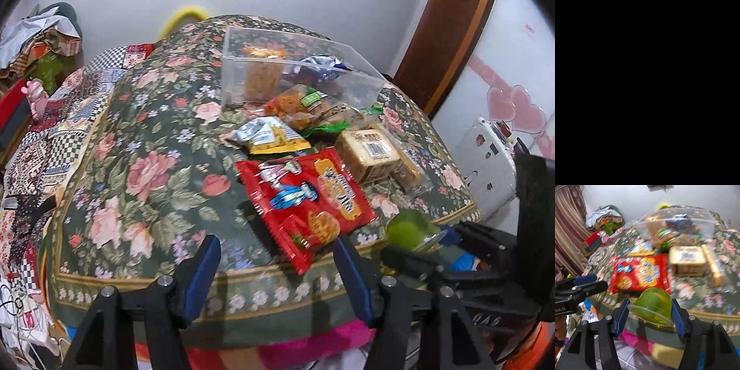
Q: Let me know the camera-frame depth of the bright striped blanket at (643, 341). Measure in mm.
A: 116 mm.
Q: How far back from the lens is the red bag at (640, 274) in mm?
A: 164 mm.
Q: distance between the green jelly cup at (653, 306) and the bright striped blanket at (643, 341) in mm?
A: 83 mm.
